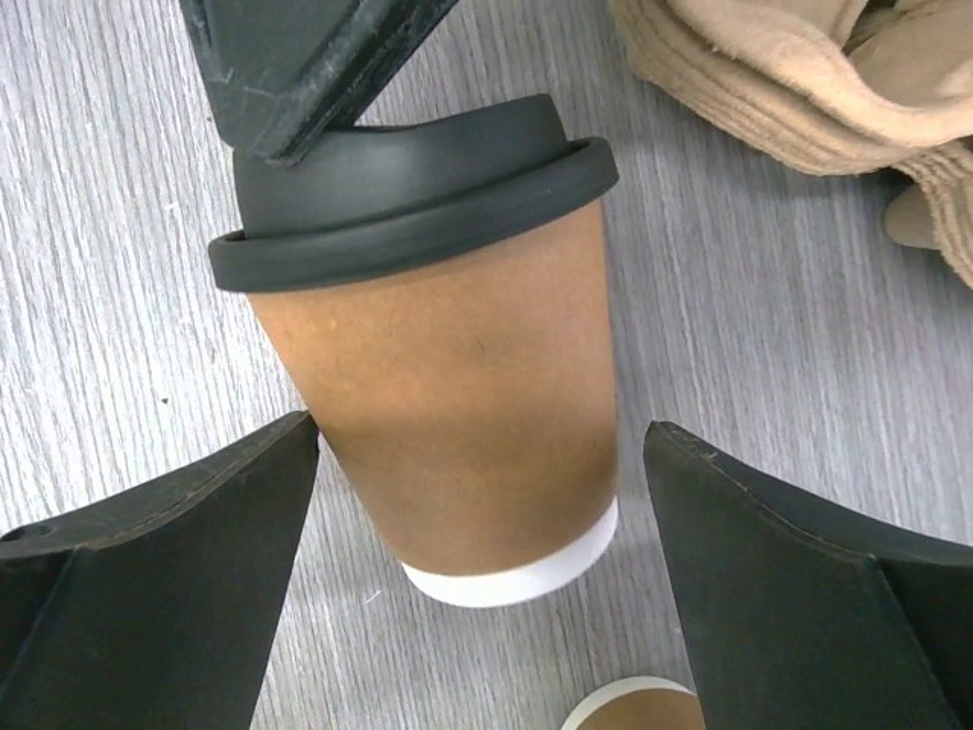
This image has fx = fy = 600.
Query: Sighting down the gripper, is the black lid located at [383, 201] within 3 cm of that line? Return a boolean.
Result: false
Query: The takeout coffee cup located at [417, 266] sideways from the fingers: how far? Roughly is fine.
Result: 1 cm left
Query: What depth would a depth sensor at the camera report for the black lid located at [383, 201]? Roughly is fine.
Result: 10 cm
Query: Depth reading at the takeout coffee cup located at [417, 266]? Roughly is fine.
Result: 10 cm
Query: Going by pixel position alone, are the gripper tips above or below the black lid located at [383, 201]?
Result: below
